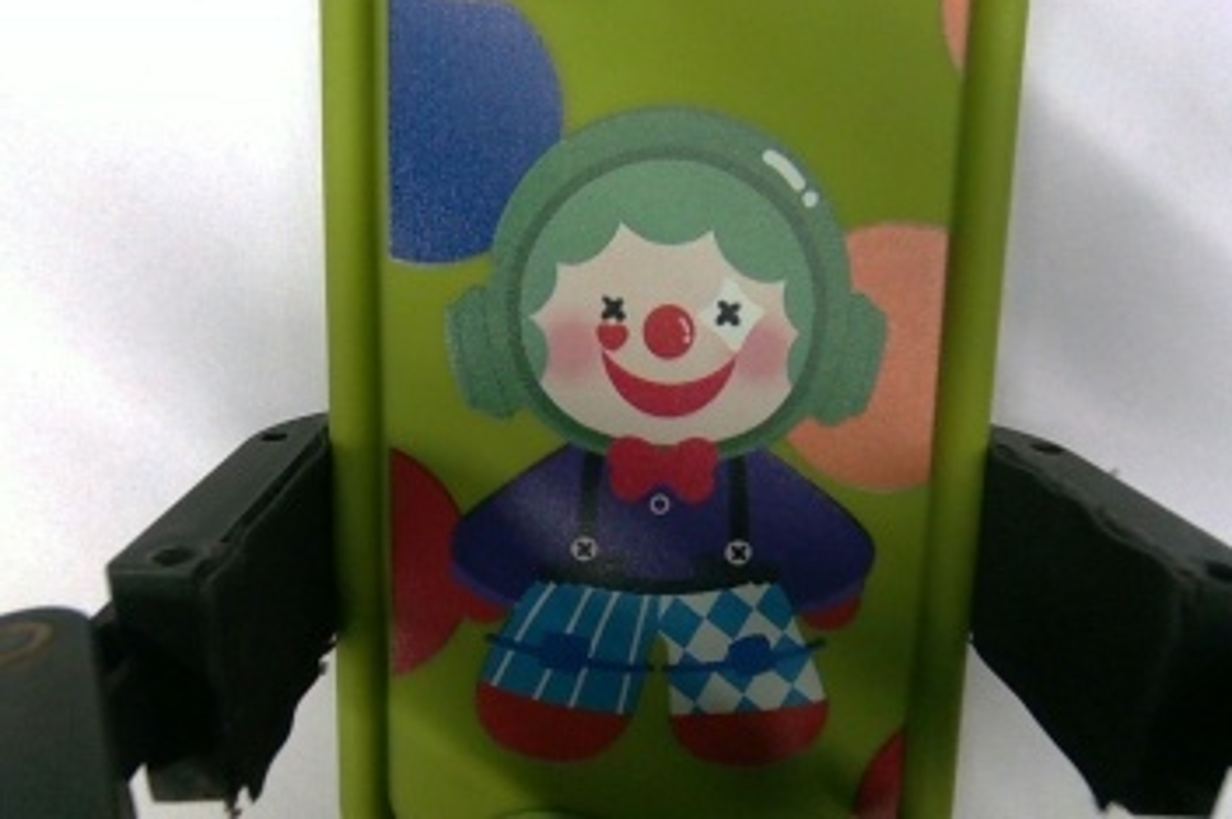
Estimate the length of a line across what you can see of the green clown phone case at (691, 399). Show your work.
Actual size ≈ 6.5 cm
Edges: (334, 399), (985, 399)
Size in the image = 985 − 334 = 651 px
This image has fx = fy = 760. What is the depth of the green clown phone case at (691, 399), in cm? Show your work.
Distance from the camera = focal length × actual size / size in the image = 760 × 6.5 / 651 = 7.6 cm
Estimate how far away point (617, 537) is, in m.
0.077
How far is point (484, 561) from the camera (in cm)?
7.8
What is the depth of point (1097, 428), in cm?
9.6
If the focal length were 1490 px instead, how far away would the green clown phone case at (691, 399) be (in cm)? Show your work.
Distance from the camera = focal length × actual size / size in the image = 1490 × 6.5 / 651 = 14.9 cm
